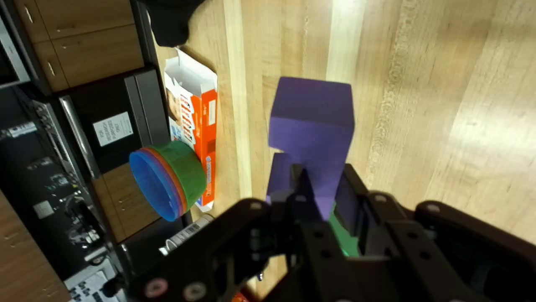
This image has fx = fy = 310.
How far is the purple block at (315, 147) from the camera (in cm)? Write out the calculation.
Real size ≈ 4.0 cm
Edges: (268, 138), (347, 154)
Apparent size = √((347 - 268)² + (154 - 138)²) = 81 px
Depth = focal length × real size / apparent size = 310 × 4.0 / 81 = 15.3 cm
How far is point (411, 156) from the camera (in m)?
0.244
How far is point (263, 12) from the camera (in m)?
0.290
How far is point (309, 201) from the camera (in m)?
0.125
